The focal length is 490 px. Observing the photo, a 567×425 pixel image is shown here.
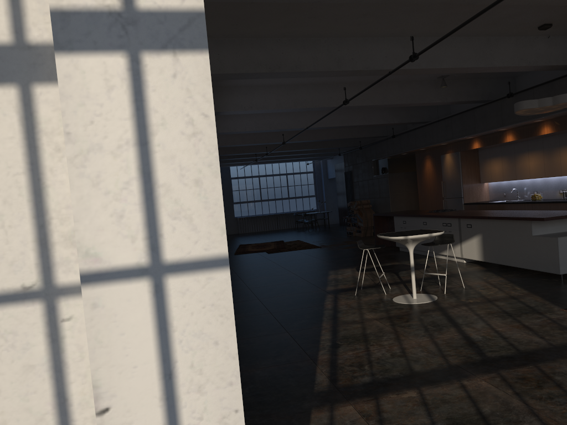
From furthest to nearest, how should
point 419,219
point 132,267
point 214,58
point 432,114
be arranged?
point 432,114 → point 419,219 → point 214,58 → point 132,267

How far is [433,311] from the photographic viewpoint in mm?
6170

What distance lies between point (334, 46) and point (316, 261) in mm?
5795

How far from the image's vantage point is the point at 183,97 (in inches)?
54.5

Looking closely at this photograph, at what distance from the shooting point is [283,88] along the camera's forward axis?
10.3 meters

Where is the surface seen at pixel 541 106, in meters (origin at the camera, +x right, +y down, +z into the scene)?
(3.69, -1.82, 7.64)

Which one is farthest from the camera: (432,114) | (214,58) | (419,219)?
(432,114)

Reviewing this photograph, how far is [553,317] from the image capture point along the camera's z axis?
546 cm

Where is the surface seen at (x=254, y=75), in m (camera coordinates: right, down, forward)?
(-0.74, -2.22, 7.36)

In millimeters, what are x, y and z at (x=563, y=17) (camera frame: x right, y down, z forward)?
(3959, -3150, 7500)

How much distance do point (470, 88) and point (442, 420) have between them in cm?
965

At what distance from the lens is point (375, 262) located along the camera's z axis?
1100 centimetres

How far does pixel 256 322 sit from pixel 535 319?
3.34m

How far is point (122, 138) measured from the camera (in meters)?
1.35

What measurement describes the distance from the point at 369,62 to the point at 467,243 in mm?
4076

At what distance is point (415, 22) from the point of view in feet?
23.4

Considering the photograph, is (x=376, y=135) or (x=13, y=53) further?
(x=376, y=135)

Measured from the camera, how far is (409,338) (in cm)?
517

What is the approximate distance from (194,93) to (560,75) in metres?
10.9

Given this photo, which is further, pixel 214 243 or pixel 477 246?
pixel 477 246

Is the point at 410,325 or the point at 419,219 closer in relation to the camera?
the point at 410,325

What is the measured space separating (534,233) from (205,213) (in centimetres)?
744

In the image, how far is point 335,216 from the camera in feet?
88.5
